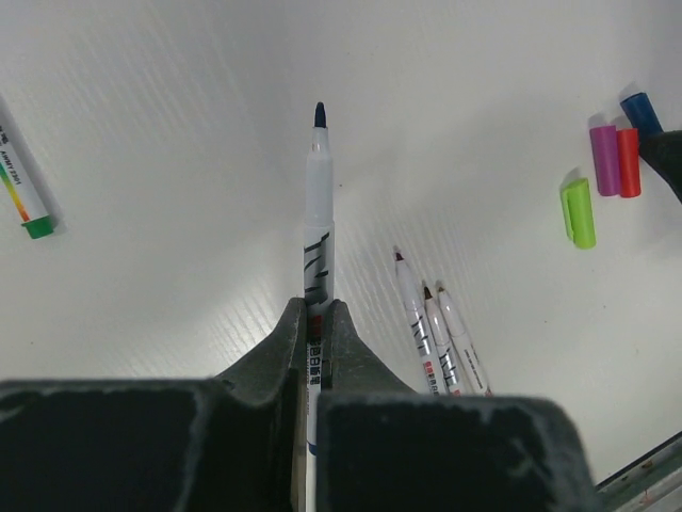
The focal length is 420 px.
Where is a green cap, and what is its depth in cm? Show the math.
Pixel: (577, 203)
Edge pixels: (573, 181), (582, 248)
Size in pixels = √((582 − 573)² + (248 − 181)²) = 68 px
Real size ≈ 4.1 cm
Depth = focal length × real size / size in pixels = 420 × 4.1 / 68 = 25.3 cm
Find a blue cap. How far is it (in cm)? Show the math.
Pixel: (637, 107)
Edge pixels: (632, 96), (651, 135)
Size in pixels = √((651 − 632)² + (135 − 96)²) = 43 px
Real size ≈ 2.6 cm
Depth = focal length × real size / size in pixels = 420 × 2.6 / 43 = 25.4 cm
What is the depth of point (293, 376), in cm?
8.2
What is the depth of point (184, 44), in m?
0.175
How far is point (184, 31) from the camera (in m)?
0.174
